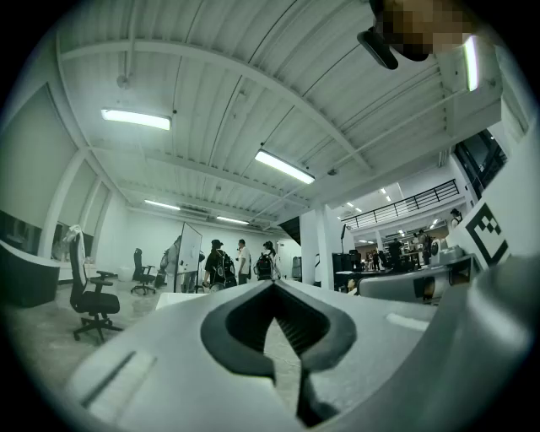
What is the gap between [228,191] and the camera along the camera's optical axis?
321.7cm

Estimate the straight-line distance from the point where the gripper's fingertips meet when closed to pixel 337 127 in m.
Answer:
2.114

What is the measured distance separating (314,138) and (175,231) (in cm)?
474.1

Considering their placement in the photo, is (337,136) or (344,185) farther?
(344,185)

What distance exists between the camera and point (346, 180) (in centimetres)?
265.7

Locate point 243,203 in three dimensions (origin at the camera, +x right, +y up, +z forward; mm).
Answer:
(-902, 379, 3936)

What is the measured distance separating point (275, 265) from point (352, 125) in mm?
2775

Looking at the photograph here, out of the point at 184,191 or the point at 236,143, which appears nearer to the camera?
the point at 236,143

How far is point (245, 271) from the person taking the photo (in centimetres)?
324.5

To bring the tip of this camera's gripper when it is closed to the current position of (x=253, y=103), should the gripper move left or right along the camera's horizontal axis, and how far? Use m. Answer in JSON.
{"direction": "left", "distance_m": 0.233}

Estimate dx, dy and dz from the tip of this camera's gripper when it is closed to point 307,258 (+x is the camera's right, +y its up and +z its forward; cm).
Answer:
(105.3, -123.0, 349.4)

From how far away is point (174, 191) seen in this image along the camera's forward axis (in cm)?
309.5

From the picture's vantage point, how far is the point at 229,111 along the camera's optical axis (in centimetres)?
132.9

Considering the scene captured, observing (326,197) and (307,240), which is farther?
(307,240)

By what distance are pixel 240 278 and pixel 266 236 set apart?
110.18 inches

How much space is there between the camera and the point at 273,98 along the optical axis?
3.935 ft

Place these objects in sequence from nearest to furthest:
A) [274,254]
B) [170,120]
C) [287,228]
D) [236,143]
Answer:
[170,120], [236,143], [274,254], [287,228]

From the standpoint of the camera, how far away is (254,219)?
4.645 m

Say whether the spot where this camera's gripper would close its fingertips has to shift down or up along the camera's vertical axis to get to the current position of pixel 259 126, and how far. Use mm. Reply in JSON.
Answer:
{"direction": "up", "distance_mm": 1323}

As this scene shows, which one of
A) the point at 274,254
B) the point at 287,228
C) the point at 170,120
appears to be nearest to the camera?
the point at 170,120

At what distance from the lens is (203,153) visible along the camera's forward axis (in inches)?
77.78

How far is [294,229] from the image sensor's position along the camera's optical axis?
4865 mm

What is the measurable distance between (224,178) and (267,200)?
160.9 centimetres

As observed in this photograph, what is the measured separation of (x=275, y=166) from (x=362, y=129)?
58.75 inches

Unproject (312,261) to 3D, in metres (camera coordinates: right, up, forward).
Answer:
(1.204, -1.376, 3.544)

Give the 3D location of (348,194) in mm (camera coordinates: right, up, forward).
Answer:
(1897, 526, 2833)

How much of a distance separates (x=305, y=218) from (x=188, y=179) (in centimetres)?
349.4
